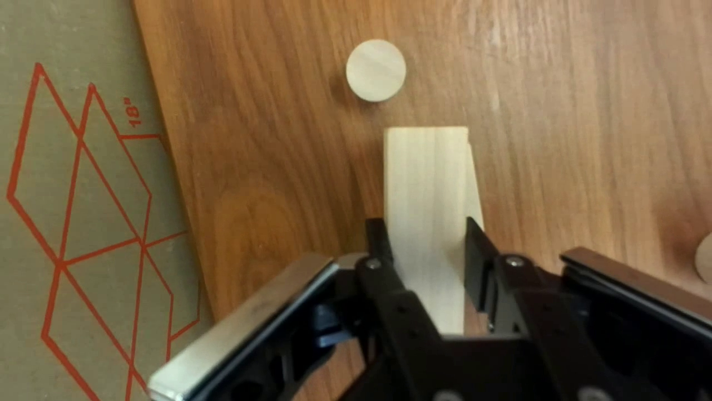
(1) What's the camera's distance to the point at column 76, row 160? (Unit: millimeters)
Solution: 169 millimeters
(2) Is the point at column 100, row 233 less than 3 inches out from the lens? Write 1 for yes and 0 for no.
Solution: 0
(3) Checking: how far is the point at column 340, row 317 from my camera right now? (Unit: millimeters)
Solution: 119 millimeters
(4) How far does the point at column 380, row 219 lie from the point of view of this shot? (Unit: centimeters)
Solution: 16.5 centimeters
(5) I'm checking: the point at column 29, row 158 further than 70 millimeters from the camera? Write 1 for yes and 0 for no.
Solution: 1
